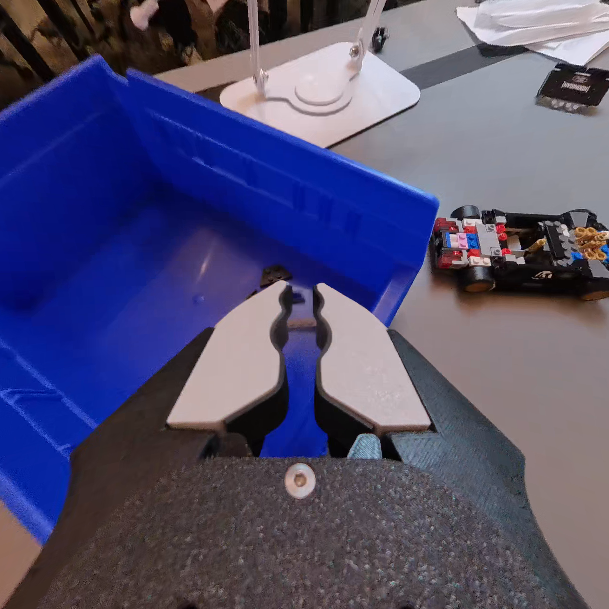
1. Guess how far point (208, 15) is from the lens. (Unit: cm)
179 cm
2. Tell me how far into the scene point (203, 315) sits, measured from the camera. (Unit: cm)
23 cm
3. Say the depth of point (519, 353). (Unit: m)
0.21 m
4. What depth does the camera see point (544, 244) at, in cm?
22 cm
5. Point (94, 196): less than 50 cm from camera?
yes
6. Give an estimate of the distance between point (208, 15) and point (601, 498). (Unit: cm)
284 cm
